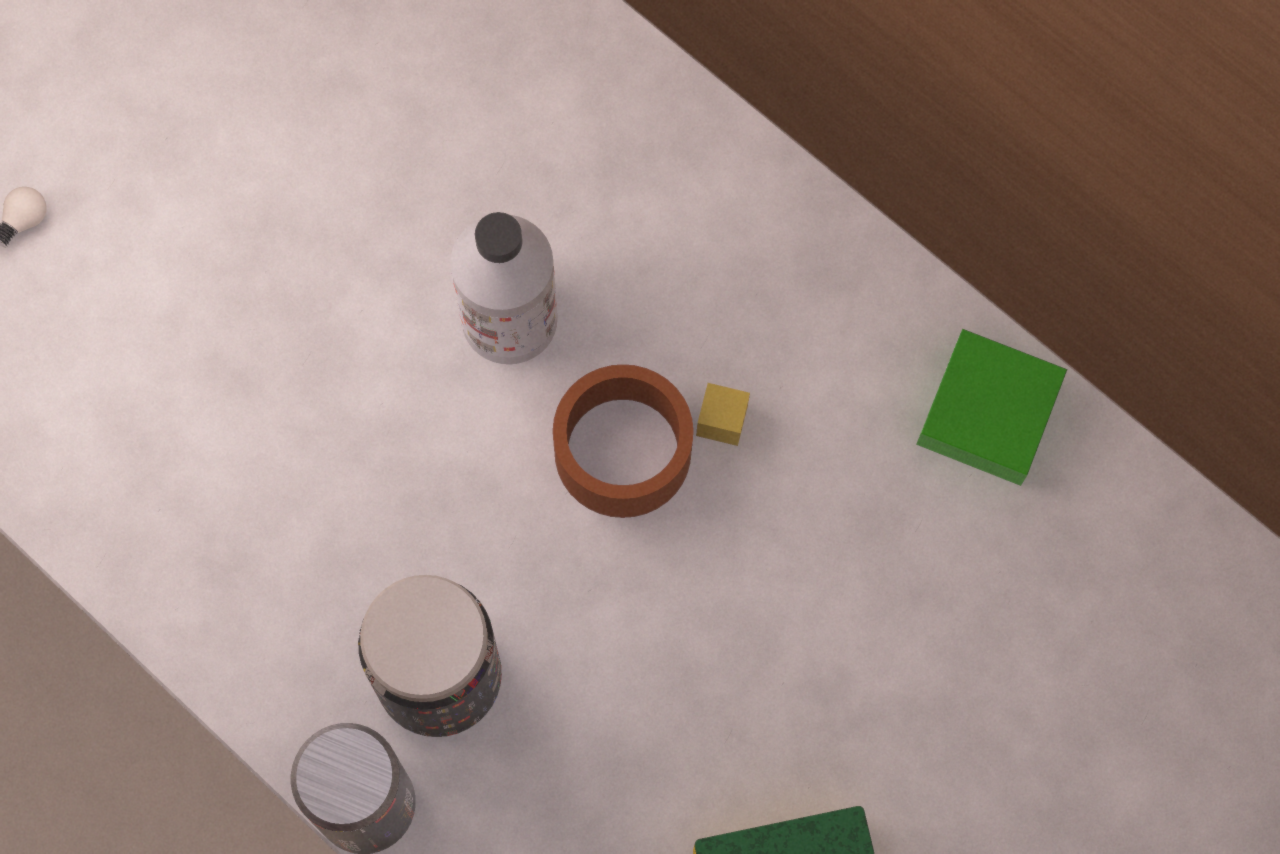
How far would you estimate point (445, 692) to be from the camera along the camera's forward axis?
135.0 cm

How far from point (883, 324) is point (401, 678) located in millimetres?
442

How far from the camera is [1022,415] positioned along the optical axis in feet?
4.958

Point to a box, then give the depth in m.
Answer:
(992,407), 1.513 m

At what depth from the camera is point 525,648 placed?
148.6 centimetres

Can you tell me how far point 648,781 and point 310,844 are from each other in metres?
0.953

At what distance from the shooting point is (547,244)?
1456mm

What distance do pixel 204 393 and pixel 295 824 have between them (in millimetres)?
907

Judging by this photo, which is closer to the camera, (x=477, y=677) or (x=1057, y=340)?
(x=477, y=677)

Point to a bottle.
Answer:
(505, 288)

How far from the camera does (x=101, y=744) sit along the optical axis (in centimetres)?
235.2

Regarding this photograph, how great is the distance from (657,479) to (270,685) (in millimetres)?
293

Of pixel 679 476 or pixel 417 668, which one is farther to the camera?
pixel 679 476

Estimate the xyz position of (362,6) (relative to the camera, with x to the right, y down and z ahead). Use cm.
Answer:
(-20.5, -31.1, 163.2)

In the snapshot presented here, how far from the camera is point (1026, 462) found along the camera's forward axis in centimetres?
150.1

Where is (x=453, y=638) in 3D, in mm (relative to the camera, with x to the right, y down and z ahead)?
(-115, 130, 1359)

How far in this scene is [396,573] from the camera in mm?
1501

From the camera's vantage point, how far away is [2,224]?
5.102 feet

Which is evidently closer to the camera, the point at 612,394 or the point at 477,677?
the point at 477,677
